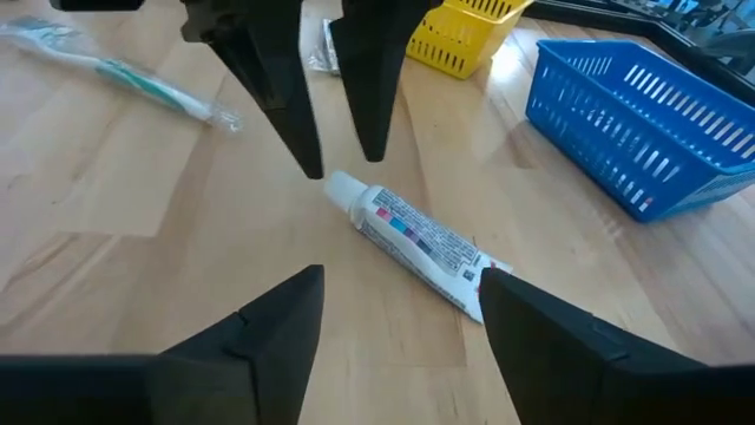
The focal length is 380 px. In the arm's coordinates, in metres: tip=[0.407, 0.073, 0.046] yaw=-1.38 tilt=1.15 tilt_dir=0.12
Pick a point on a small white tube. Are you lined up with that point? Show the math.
Small white tube: at (426, 247)
Where the gripper would land if lowered straight down: (377, 370)
Error right in the image ≈ 0.020 m
Error up in the image ≈ 0.051 m
Image right, in the arm's axes = (cos(yaw), sin(yaw)) = (cos(-1.38), sin(-1.38)) = (0.190, -0.982)
Image up, in the arm's axes = (-sin(yaw), cos(yaw)) = (0.982, 0.190)
Move = error right × image right + error up × image up = 0.020 × (0.190, -0.982) + 0.051 × (0.982, 0.190) = (0.054, -0.010) m
Goal = tip + move = (0.407, 0.073) + (0.054, -0.010) = (0.461, 0.063) m
Distance to move = √(0.054² + (-0.010)²) = 0.055 m
Lined up (within 0.02 m)? 0.055 ≥ 0.02, so no
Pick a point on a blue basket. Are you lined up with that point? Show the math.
Blue basket: at (649, 128)
Where the gripper would land if lowered straight down: (377, 370)
Error right in the image ≈ 0.150 m
Error up in the image ≈ 0.127 m
Image right, in the arm's axes = (cos(yaw), sin(yaw)) = (cos(-1.38), sin(-1.38)) = (0.190, -0.982)
Image up, in the arm's axes = (-sin(yaw), cos(yaw)) = (0.982, 0.190)
Move = error right × image right + error up × image up = 0.150 × (0.190, -0.982) + 0.127 × (0.982, 0.190) = (0.153, -0.123) m
Goal = tip + move = (0.407, 0.073) + (0.153, -0.123) = (0.560, -0.050) m
Distance to move = √(0.153² + (-0.123)²) = 0.196 m
Lined up (within 0.02 m)? 0.196 ≥ 0.02, so no
